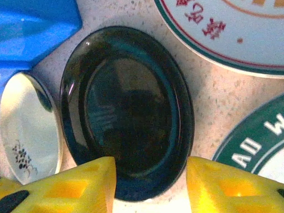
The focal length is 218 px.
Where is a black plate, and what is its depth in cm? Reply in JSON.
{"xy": [127, 112], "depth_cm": 19.4}
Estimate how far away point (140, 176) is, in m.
0.18
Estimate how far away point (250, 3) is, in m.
0.14
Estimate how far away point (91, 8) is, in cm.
22.0
